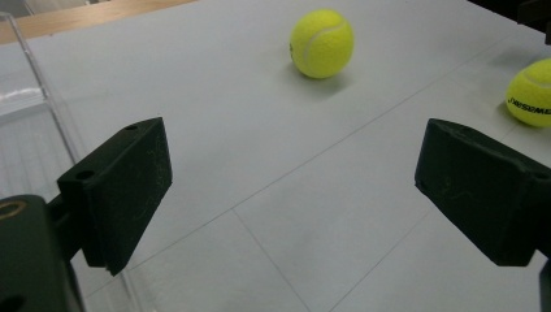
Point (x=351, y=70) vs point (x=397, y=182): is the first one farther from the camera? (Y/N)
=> Y
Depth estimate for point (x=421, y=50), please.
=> approximately 37.4cm
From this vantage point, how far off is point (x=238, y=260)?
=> approximately 18.3cm
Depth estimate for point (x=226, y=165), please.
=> approximately 22.7cm
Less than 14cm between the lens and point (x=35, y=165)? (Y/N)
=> N
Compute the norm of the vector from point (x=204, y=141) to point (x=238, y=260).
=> approximately 10.6cm
